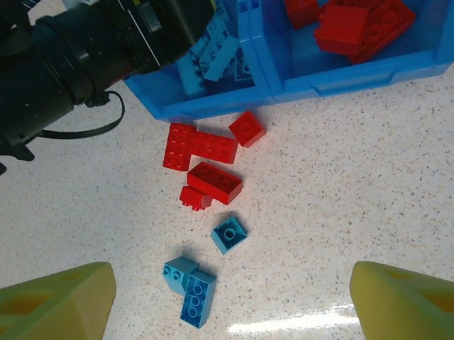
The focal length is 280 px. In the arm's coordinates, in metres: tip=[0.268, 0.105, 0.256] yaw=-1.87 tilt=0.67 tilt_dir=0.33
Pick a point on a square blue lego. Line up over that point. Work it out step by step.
Square blue lego: pixel (229, 234)
Where the gripper would land: (322, 215)
Error right in the picture ~ -0.111 m
Error up in the picture ~ -0.026 m
Picture right, in the arm's axes = (cos(yaw), sin(yaw)) = (cos(-1.87), sin(-1.87)) = (-0.295, -0.956)
Picture up, in the arm's axes = (-sin(yaw), cos(yaw)) = (0.956, -0.295)
Move = error right * picture right + error up * picture up = -0.111 * (-0.295, -0.956) + (-0.026) * (0.956, -0.295) = (0.008, 0.114) m
Goal = tip + move = (0.268, 0.105) + (0.008, 0.114) = (0.276, 0.219) m
Length of the move = sqrt(0.008**2 + 0.114**2) = 0.114 m
Lined up to begin with (within 0.02 m)? 0.114 >= 0.02, so no
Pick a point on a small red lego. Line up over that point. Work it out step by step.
Small red lego: pixel (191, 197)
Where the gripper would land: (322, 215)
Error right in the picture ~ -0.154 m
Error up in the picture ~ 0.020 m
Picture right, in the arm's axes = (cos(yaw), sin(yaw)) = (cos(-1.87), sin(-1.87)) = (-0.295, -0.956)
Picture up, in the arm's axes = (-sin(yaw), cos(yaw)) = (0.956, -0.295)
Move = error right * picture right + error up * picture up = -0.154 * (-0.295, -0.956) + 0.020 * (0.956, -0.295) = (0.065, 0.141) m
Goal = tip + move = (0.268, 0.105) + (0.065, 0.141) = (0.333, 0.246) m
Length of the move = sqrt(0.065**2 + 0.141**2) = 0.155 m
Lined up to begin with (within 0.02 m)? 0.155 >= 0.02, so no
